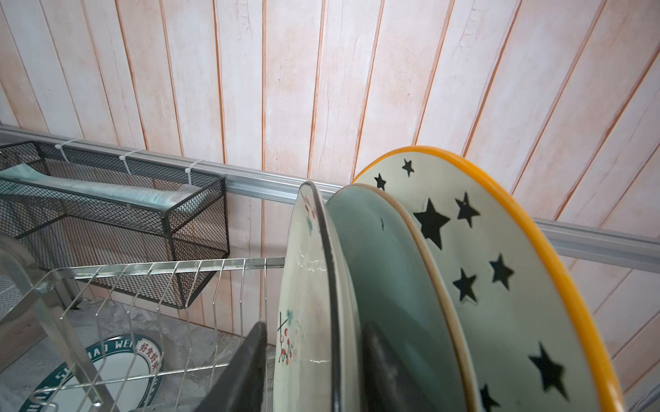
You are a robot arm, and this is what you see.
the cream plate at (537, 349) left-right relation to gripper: right
